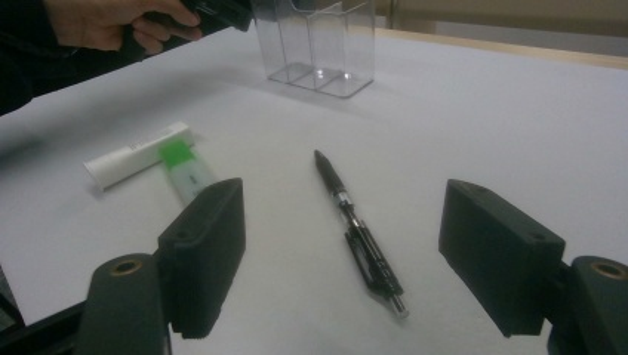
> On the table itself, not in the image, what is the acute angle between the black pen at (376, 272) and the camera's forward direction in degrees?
12 deg
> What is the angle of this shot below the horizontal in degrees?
40 deg
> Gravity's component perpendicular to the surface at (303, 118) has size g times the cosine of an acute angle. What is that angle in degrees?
0 deg
